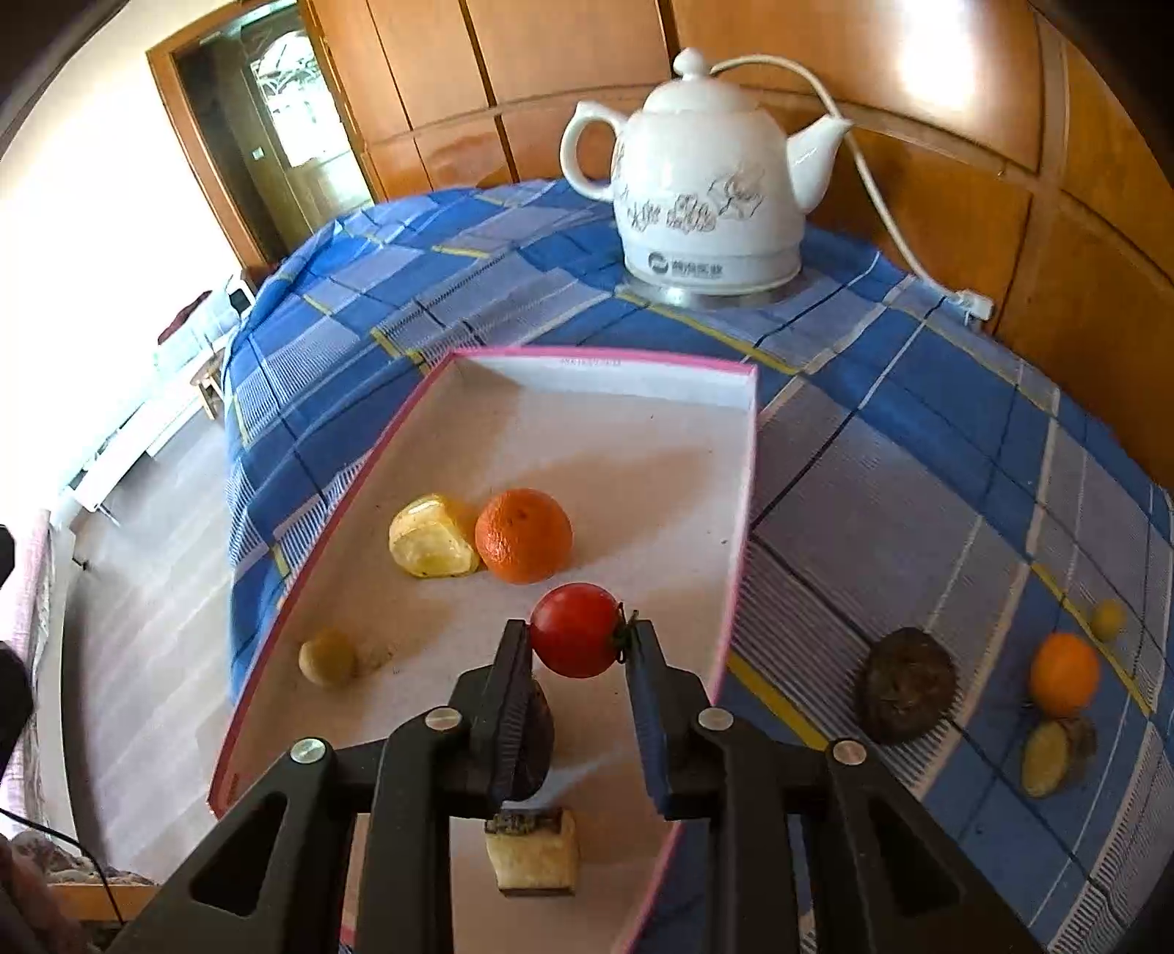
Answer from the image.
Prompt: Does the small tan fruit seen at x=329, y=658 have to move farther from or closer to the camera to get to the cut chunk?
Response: closer

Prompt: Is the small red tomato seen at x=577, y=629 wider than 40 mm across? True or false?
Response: false

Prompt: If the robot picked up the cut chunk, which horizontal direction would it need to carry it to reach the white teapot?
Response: right

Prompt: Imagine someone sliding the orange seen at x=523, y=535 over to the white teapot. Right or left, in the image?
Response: right

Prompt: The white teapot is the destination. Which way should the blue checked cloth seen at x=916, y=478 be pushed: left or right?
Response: left

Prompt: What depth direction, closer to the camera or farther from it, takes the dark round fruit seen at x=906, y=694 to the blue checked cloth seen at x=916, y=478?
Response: farther

